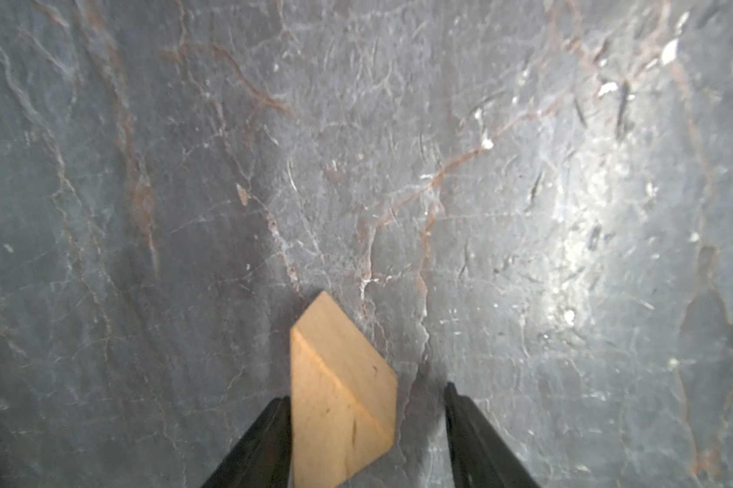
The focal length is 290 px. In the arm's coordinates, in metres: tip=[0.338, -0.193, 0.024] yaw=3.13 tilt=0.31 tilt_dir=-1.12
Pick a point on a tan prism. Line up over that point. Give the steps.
Tan prism: at (341, 405)
Spot straight below the gripper: (365, 417)
Gap right in the picture ≈ -0.004 m
Gap up in the picture ≈ 0.016 m
Picture right, in the arm's axes = (cos(yaw), sin(yaw)) = (cos(3.13), sin(3.13)) = (-1.000, 0.012)
Picture up, in the arm's axes = (-sin(yaw), cos(yaw)) = (-0.012, -1.000)
Move = gap right · picture right + gap up · picture up = -0.004 · (-1.000, 0.012) + 0.016 · (-0.012, -1.000) = (0.004, -0.016) m
Goal = tip + move = (0.338, -0.193) + (0.004, -0.016) = (0.342, -0.209) m
Distance to move = √(0.004² + (-0.016)²) = 0.016 m
Lined up before moving (within 0.02 m)? 0.016 < 0.02, so yes
